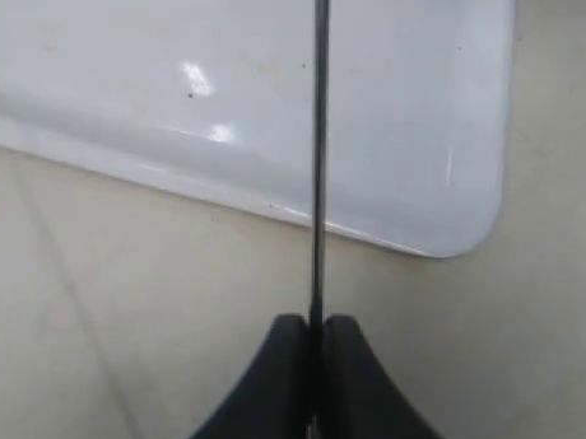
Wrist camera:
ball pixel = not found
camera proximity the point at column 180, row 359 vs the metal skewer near column 319, row 107 = point at column 180, row 359
